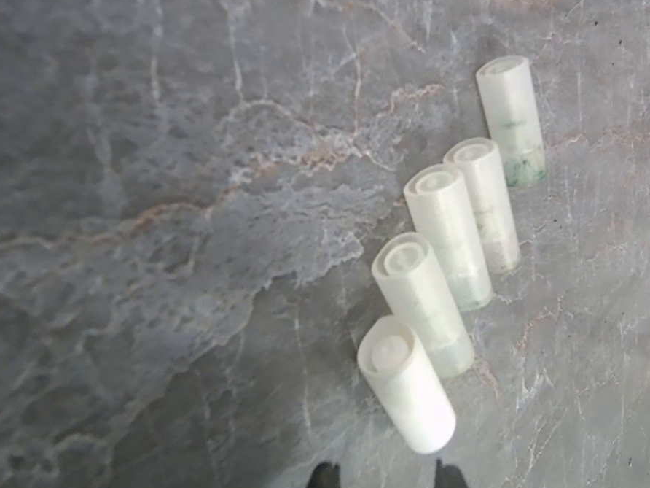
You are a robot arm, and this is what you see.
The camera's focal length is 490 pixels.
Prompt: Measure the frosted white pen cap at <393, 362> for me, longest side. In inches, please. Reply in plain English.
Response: The longest measurement of the frosted white pen cap at <393, 362> is around 1.3 in.

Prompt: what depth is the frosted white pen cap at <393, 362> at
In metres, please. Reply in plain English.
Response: The frosted white pen cap at <393, 362> sits 0.109 m from the camera.

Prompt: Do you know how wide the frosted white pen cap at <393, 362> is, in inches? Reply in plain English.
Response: The estimated width of the frosted white pen cap at <393, 362> is 0.6 in.

